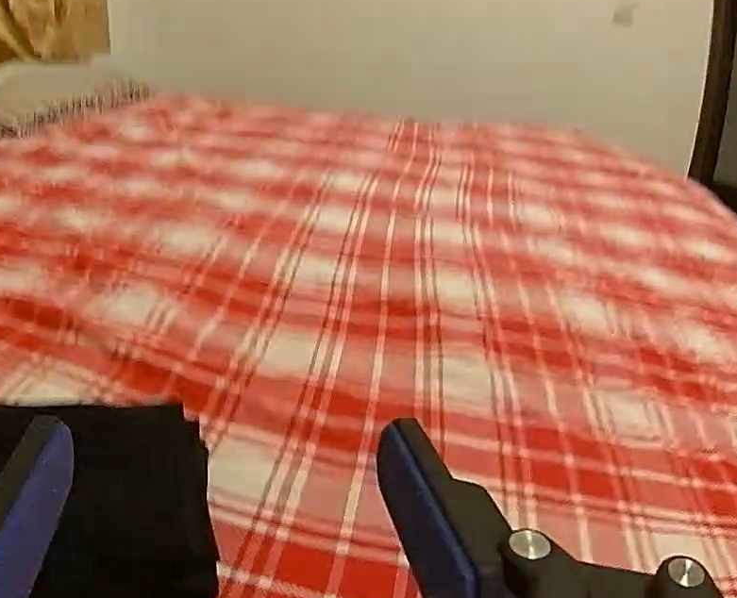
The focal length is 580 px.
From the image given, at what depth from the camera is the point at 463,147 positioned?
1293 millimetres

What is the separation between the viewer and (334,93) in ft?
7.46

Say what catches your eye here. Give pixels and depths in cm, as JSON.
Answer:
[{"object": "pants", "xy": [103, 512], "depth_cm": 30.2}]

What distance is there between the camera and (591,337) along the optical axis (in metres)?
0.59

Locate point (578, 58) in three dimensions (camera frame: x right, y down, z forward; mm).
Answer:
(910, -940, 2128)

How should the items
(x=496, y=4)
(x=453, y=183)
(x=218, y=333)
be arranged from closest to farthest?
(x=218, y=333)
(x=453, y=183)
(x=496, y=4)

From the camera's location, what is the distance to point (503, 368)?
53.0cm

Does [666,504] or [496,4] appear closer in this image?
[666,504]

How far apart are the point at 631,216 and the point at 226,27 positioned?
6.117 ft

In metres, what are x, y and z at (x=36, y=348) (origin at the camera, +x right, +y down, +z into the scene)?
(-0.292, 0.047, 0.453)

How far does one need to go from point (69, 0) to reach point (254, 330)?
1562 mm

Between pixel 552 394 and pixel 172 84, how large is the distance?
2.29 meters

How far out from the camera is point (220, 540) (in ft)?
1.09

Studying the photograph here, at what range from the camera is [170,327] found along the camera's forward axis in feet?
1.71

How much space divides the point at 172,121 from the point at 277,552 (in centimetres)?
115.2

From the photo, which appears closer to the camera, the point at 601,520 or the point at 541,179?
the point at 601,520

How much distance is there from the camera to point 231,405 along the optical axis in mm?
447

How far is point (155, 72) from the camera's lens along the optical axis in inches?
89.22
